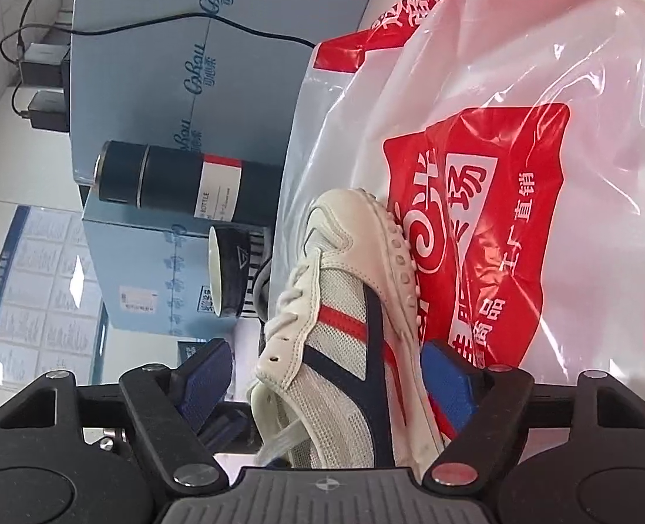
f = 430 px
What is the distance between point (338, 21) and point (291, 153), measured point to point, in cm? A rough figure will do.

15 cm

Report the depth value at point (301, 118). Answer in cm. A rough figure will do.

34 cm

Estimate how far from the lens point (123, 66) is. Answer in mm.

376 mm

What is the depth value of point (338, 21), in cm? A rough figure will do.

38 cm

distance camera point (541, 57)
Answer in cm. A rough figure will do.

15 cm

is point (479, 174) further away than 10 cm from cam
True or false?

true

